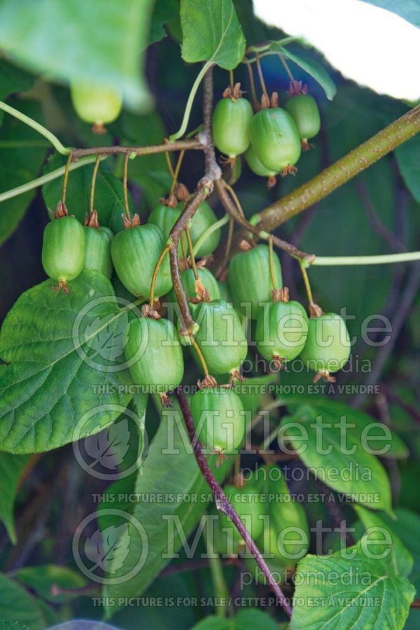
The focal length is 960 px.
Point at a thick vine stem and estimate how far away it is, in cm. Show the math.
Pixel: (225, 503)
Opposite edges: (176, 394), (289, 617)
Size in pixels = sqrt((289 - 176)^2 + (617 - 394)^2) = 250 px
Actual size: about 8.1 cm
Depth = focal length * actual size / size in pixels = 960 * 8.1 / 250 = 31.1 cm
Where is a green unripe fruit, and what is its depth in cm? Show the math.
Pixel: (153, 355)
Opposite edges: (143, 317), (164, 392)
Size in pixels = sqrt((164 - 143)^2 + (392 - 317)^2) = 78 px
Actual size: about 2.4 cm
Depth = focal length * actual size / size in pixels = 960 * 2.4 / 78 = 29.5 cm
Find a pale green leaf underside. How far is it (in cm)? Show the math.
Pixel: (309, 69)
Opposite edges: (272, 41), (336, 90)
Size in pixels = sqrt((336 - 272)^2 + (90 - 41)^2) = 81 px
Actual size: about 2.7 cm
Depth = focal length * actual size / size in pixels = 960 * 2.7 / 81 = 32.0 cm
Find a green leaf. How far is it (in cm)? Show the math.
Pixel: (164, 503)
Opposite edges: (113, 612), (177, 404)
Size in pixels = sqrt((177 - 113)^2 + (612 - 404)^2) = 218 px
Actual size: about 8.2 cm
Depth = focal length * actual size / size in pixels = 960 * 8.2 / 218 = 36.1 cm
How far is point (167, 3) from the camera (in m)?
0.370
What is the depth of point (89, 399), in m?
0.311
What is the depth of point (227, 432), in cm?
30.4
